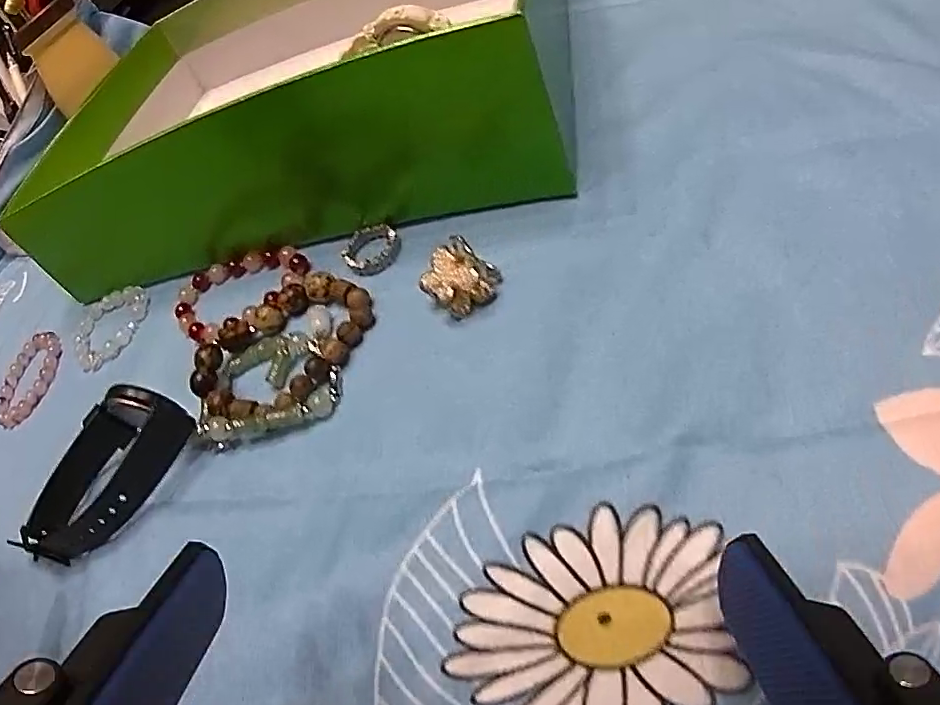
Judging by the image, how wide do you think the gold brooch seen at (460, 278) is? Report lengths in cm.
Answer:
2.4 cm
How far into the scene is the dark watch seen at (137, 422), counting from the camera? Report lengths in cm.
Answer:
19.9 cm
